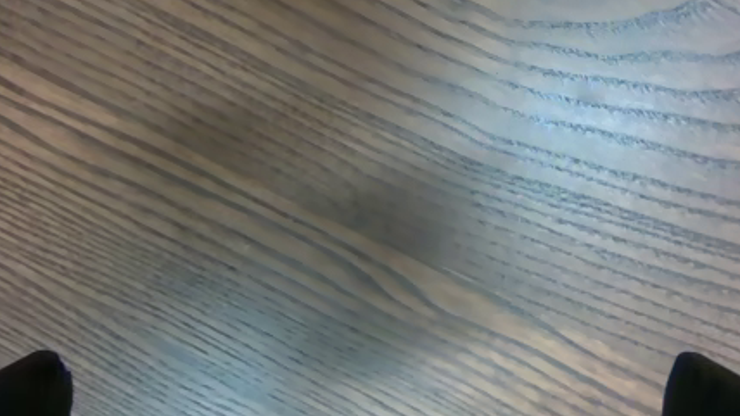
- Find the distance between pixel (538, 334) and the camera. Measure in inches. Just the number.
= 8.3
- I'm wondering how far pixel (210, 138) is from pixel (538, 334). Measure in inches. Just the number.
= 5.5
- Along the viewing direction, how far away is pixel (666, 371) in inches? Just the number.
= 8.3
